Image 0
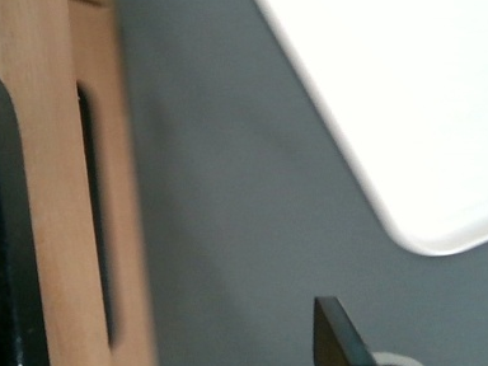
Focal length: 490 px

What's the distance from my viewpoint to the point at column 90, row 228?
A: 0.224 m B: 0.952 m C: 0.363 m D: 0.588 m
A
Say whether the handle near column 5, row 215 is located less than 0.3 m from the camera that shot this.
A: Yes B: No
A
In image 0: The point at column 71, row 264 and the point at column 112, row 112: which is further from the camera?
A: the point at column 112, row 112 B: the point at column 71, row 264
A
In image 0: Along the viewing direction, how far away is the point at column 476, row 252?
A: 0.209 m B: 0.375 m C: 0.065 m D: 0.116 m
B
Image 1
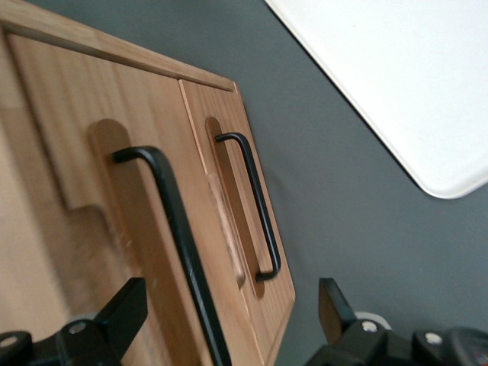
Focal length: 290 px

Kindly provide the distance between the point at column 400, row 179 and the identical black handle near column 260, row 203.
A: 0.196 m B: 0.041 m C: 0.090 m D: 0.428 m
A
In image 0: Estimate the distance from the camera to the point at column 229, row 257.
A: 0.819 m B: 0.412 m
B
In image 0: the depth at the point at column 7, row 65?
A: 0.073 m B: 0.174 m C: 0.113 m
B
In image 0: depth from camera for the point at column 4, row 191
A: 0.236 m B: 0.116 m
B
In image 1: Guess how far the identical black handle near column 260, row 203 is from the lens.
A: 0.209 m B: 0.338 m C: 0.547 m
B
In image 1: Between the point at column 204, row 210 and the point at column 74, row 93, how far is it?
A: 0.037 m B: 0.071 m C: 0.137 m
C
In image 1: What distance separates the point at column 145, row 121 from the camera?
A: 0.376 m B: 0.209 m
B
